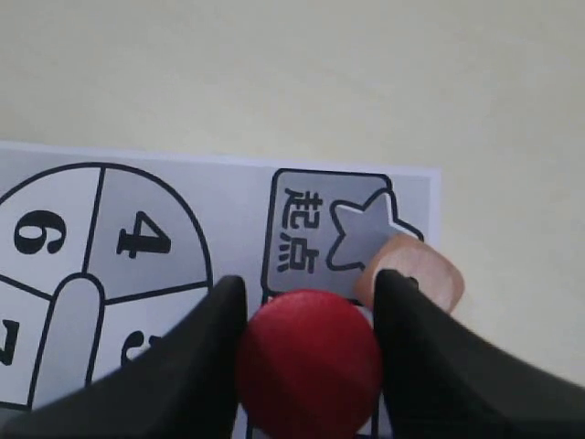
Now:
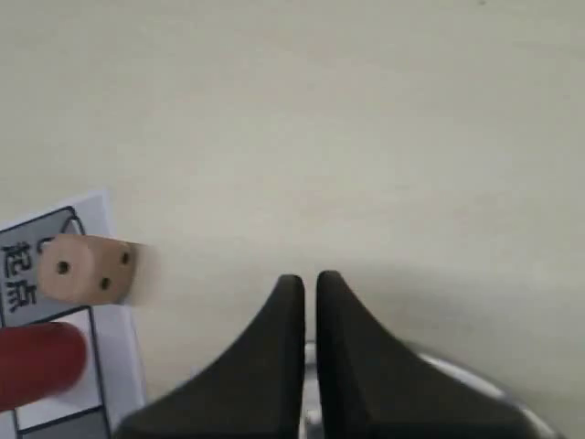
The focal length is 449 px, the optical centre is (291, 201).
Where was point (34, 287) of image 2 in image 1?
[315, 252]
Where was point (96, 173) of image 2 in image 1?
[430, 150]
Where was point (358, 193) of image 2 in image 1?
out of view
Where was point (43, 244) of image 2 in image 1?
[338, 206]
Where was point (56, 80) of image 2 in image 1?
[407, 22]
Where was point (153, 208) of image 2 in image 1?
[495, 220]
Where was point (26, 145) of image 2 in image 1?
[347, 83]
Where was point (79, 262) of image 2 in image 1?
[452, 265]
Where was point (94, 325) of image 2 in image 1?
hidden
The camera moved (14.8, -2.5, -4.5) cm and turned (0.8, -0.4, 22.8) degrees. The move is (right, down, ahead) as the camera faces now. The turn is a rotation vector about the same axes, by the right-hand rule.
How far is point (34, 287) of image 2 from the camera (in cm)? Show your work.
Match in image 1: (315, 252)
Lens distortion: small
Corrected for the turn = (315, 252) rotated by (-0.8, 0.4, -22.8) degrees = (337, 244)
Disparity in x = 337 − 34 = 303 px
Pixels from centre = 337 − 291 = 46 px
Depth = (focal length × move right − pixels from centre × move ahead) ÷ disparity = (449 × 14.8 − 46 × (-4.5)) ÷ 303 = (6645.2 − (-207)) ÷ 303 = 6852.2 ÷ 303 = 22.6 cm
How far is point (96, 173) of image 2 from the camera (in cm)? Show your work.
Match in image 1: (430, 150)
Lens distortion: small
Corrected for the turn = (430, 150) rotated by (-0.8, 0.4, -22.8) degrees = (404, 106)
Disparity in x = 404 − 96 = 308 px
Pixels from centre = 404 − 291 = 113 px
Depth = (focal length × move right − pixels from centre × move ahead) ÷ disparity = (449 × 14.8 − 113 × (-4.5)) ÷ 308 = (6645.2 − (-508.5)) ÷ 308 = 7153.7 ÷ 308 = 23.2 cm
